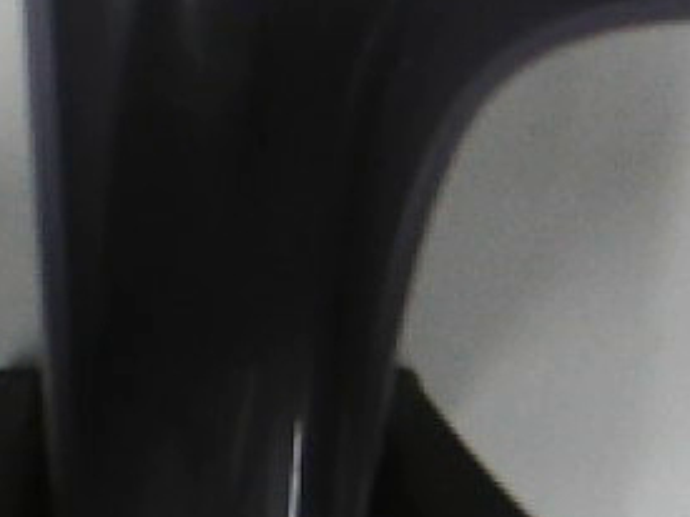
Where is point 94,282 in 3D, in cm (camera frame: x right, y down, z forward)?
(-2.4, 0.2, 12.0)

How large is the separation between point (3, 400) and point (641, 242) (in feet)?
0.21

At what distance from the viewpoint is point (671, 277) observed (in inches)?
5.08

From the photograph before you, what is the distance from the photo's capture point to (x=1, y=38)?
4.17 inches

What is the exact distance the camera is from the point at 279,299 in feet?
0.41

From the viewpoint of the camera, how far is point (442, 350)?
12.9 cm

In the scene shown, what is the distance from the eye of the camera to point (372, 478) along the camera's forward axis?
102 mm

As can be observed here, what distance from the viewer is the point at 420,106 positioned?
11.8 centimetres

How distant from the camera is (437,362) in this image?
5.11 inches

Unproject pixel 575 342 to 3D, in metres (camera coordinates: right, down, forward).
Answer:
(0.023, 0.008, 0.131)

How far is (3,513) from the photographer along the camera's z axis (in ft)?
0.30

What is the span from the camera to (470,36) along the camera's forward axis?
11.6 cm

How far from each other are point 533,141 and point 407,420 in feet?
0.10

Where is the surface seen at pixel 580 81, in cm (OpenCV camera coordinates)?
(2.2, -1.7, 11.8)

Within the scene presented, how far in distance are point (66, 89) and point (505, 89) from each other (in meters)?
0.04

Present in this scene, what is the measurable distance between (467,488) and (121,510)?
0.152 feet

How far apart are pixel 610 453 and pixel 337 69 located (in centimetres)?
5.2

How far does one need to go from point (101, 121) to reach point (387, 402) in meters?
0.04
